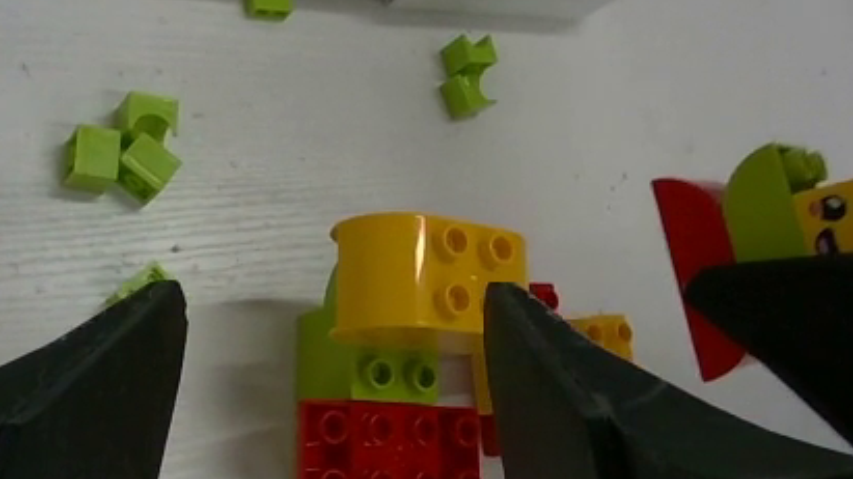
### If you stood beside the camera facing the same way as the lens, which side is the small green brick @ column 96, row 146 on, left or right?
Left.

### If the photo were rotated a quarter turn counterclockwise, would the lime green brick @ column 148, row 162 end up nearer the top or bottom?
Bottom.

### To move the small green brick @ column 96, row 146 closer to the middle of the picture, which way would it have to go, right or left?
Right.

